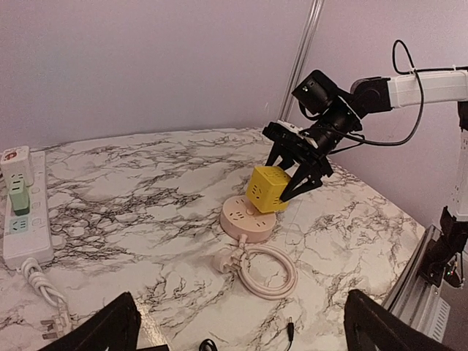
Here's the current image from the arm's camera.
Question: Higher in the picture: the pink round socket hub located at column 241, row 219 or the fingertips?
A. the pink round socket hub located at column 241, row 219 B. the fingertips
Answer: A.

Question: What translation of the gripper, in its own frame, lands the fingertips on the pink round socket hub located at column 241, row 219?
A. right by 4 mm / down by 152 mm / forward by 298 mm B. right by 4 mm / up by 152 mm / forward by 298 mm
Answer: A.

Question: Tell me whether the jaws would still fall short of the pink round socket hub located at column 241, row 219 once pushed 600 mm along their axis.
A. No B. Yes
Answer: A.

